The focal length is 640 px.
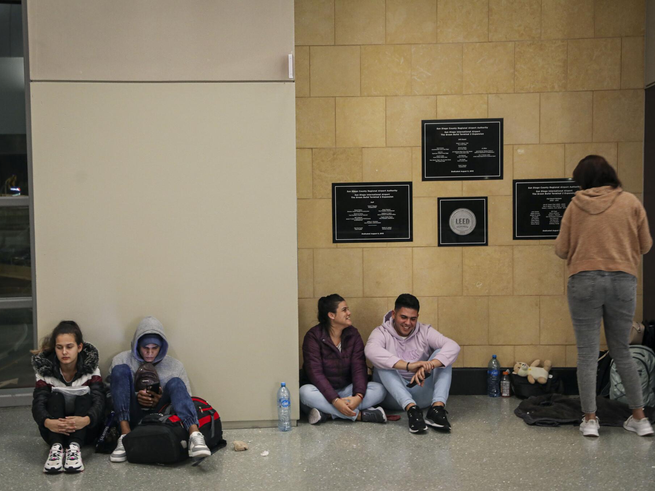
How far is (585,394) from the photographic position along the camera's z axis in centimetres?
411

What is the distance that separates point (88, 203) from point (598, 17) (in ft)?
13.6

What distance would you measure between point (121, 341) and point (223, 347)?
69 cm

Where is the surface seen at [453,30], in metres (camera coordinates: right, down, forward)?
(1.01, -1.73, 5.12)

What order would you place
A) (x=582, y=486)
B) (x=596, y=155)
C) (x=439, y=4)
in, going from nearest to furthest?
(x=582, y=486)
(x=596, y=155)
(x=439, y=4)

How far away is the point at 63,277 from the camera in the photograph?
4268 mm

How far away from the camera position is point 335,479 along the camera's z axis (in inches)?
137

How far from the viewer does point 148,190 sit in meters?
4.28

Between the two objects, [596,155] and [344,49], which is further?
[344,49]

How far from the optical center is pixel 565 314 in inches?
205

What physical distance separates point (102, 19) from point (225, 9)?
2.68 ft

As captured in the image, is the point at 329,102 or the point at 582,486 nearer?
the point at 582,486

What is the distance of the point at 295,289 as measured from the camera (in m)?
4.38

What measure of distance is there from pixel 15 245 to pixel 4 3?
189 centimetres

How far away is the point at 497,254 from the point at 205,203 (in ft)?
7.95

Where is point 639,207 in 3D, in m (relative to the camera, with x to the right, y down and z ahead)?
(1.94, -0.23, 3.97)

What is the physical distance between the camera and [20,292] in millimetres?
5078

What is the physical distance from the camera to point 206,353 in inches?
171

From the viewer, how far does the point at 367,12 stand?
5.10 meters

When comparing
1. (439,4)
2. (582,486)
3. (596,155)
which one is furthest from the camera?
(439,4)

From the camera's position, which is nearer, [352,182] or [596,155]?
[596,155]

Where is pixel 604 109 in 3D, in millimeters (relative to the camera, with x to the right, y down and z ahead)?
(2227, -1095, 5131)

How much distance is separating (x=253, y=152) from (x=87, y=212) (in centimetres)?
119
